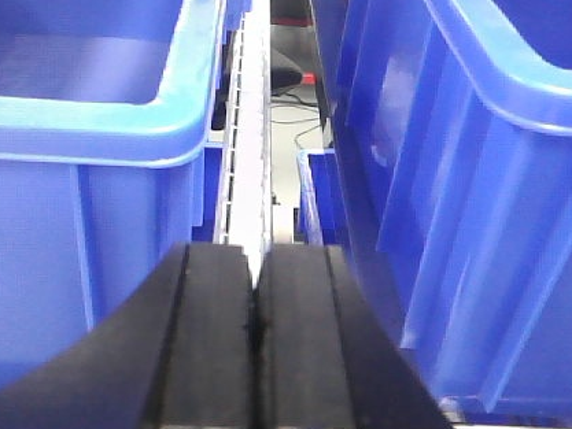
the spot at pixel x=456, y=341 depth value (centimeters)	30.1
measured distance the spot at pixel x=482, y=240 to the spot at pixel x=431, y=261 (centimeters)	4.3
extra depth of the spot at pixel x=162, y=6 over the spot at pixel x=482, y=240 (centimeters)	34.6
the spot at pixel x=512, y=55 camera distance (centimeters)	23.0
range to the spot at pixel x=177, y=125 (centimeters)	21.6
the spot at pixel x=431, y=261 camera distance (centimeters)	30.8
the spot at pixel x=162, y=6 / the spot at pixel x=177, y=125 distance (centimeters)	43.9
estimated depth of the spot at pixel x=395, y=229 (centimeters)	38.5
